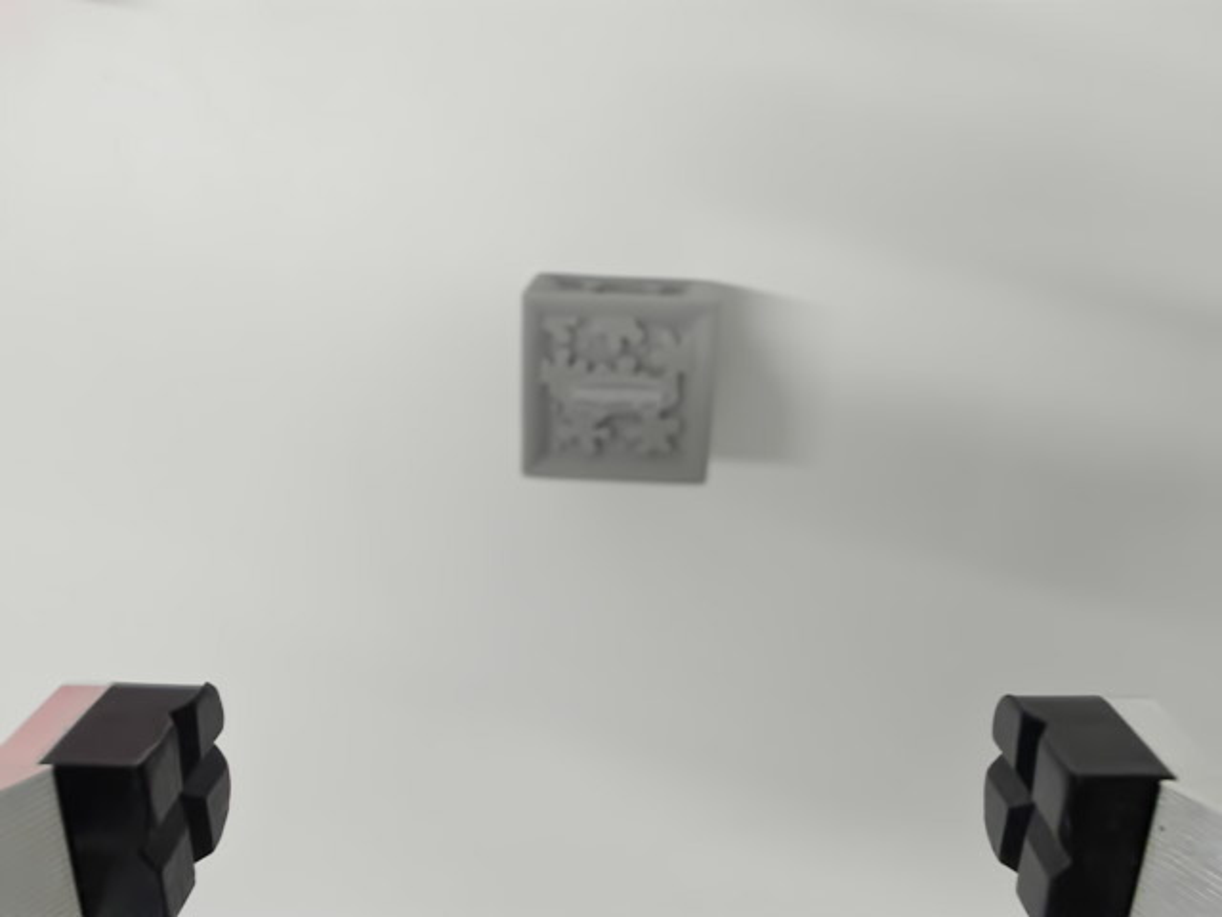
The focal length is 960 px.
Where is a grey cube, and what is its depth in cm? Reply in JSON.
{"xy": [617, 363], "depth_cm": 27.2}
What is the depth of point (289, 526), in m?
0.338
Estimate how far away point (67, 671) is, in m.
0.353
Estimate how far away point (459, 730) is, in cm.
35.9
